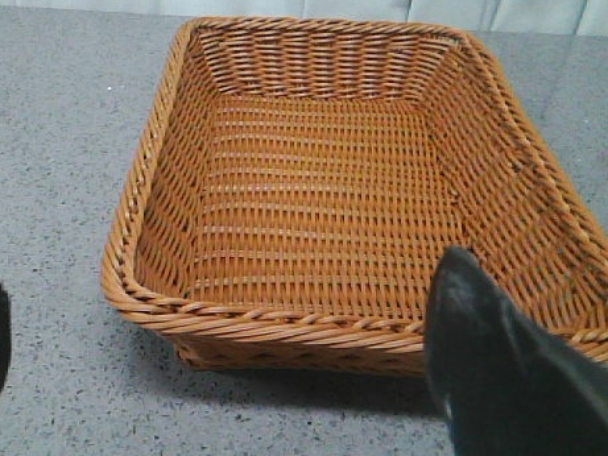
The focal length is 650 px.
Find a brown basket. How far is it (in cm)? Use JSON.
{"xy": [317, 156], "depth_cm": 47.1}
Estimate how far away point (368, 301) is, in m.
0.357
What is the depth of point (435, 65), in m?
0.526
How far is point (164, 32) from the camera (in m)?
0.675
